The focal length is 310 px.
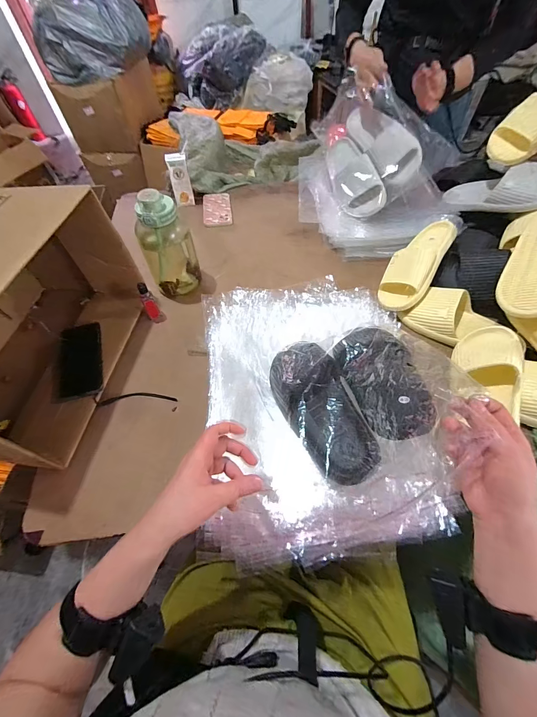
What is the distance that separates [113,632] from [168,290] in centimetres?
59.4

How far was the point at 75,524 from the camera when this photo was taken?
475mm

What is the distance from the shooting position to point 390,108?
2.558ft

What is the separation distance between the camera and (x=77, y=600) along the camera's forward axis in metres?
0.310

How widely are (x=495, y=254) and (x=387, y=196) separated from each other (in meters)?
0.328

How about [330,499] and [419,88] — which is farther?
[419,88]

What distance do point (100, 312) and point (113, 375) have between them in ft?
0.530

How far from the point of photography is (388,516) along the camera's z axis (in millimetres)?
417

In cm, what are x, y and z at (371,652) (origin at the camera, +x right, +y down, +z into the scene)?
(15.6, 44.5, 46.6)

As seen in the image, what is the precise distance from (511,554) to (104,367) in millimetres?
657

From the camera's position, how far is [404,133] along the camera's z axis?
0.798 m

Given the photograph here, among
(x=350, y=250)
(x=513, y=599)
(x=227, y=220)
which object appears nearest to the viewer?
(x=513, y=599)

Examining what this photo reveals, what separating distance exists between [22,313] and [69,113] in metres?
1.915

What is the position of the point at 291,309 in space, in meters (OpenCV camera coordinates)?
(0.047, -0.102, 0.644)

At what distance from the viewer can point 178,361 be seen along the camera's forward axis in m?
0.637

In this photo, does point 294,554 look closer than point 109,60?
Yes

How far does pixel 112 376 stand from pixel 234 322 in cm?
26.0

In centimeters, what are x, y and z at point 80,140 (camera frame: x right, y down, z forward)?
(-121.5, -140.2, 198.8)

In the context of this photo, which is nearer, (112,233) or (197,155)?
(112,233)

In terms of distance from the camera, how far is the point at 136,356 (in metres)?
0.642

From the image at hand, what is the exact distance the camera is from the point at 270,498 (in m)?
0.448

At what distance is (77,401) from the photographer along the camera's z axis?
0.566 metres

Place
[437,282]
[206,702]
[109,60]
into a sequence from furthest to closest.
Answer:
[109,60] > [437,282] > [206,702]
